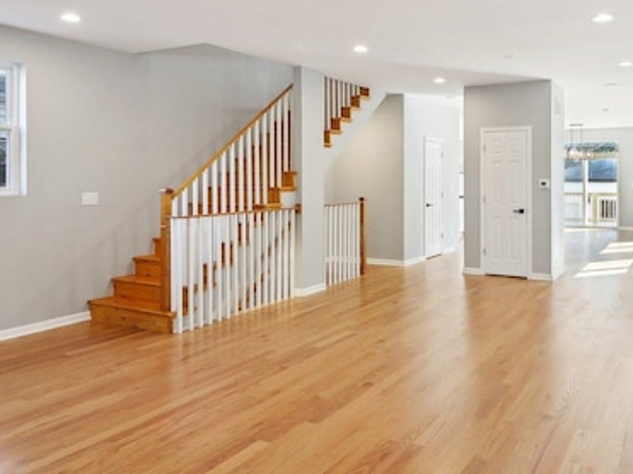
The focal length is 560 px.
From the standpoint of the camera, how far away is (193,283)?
558cm

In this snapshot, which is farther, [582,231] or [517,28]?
[582,231]

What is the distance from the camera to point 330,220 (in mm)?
7860

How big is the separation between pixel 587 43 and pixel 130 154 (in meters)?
4.84

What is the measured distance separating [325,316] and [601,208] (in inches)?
467

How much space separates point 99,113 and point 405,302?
377 cm

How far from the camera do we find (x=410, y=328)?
17.1 feet

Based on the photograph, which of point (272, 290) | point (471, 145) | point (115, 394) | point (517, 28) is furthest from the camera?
point (471, 145)

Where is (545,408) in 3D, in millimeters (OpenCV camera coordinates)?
(1361, 1018, 3264)

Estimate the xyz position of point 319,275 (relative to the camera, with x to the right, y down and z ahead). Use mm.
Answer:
(68, 476, 7211)

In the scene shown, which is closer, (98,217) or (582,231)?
(98,217)

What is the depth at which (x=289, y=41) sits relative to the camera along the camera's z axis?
541cm

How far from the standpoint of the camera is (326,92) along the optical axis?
7524 mm

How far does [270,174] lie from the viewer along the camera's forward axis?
6.75 metres

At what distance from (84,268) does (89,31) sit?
2.29 meters

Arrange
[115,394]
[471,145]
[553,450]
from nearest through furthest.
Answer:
[553,450]
[115,394]
[471,145]

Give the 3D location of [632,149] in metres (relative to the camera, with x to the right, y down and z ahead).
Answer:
(8.30, -2.30, 13.80)

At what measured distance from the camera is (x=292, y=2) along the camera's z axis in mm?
4199

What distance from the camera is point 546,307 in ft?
19.0

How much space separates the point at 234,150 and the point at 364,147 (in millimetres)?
3410

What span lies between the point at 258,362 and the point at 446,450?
1.92 meters

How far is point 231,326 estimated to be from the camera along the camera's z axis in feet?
18.3

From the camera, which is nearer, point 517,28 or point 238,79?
point 517,28
